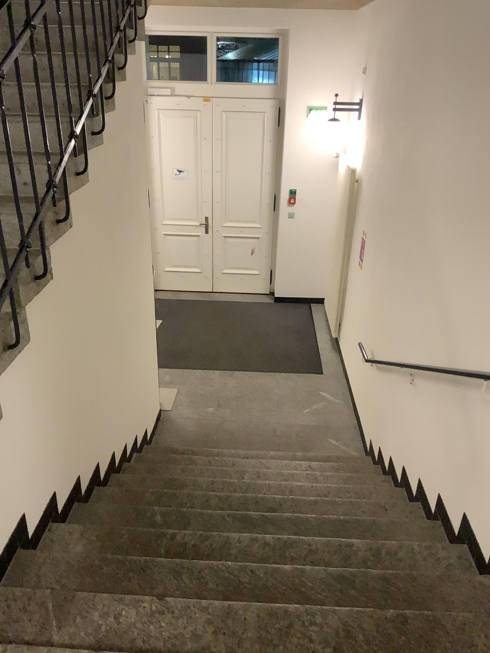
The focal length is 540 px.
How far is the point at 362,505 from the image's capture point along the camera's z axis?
3049 millimetres

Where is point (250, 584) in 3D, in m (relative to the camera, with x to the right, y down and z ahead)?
(0.02, 1.00, 2.05)

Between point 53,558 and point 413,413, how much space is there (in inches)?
84.3

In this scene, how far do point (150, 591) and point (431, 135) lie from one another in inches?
112

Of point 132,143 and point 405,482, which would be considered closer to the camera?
point 405,482

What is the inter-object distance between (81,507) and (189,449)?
65.1 inches

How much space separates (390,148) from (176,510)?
3.07 m

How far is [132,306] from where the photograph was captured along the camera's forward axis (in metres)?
4.07

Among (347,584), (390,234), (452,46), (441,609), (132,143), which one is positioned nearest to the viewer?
(441,609)

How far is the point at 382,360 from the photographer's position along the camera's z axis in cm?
399

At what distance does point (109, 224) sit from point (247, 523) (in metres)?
1.89

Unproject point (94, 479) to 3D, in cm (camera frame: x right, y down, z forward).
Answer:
(-89, 96, 324)

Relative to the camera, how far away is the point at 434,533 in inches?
102

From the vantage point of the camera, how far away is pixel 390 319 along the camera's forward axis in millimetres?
3949

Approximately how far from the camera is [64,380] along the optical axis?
2.61m

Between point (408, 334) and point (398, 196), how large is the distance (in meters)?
1.11

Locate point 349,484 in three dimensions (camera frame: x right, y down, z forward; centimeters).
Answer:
(68, 107, 351)

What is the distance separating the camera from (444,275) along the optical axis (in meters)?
2.90

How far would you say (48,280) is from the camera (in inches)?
91.5

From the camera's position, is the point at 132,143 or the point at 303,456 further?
the point at 303,456

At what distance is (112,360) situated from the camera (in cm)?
352

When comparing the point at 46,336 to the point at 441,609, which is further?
the point at 46,336

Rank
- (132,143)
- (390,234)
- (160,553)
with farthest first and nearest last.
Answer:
(390,234) → (132,143) → (160,553)
